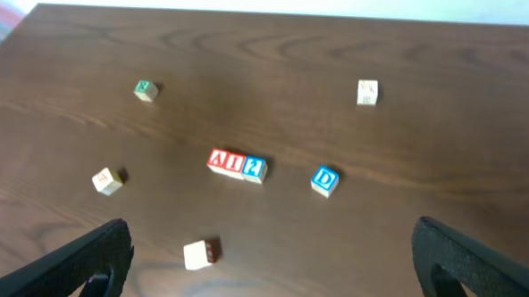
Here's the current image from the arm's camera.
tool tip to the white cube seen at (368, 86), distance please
431 mm.
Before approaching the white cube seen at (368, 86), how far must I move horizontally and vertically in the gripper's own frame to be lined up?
Right 164 mm, then down 54 mm.
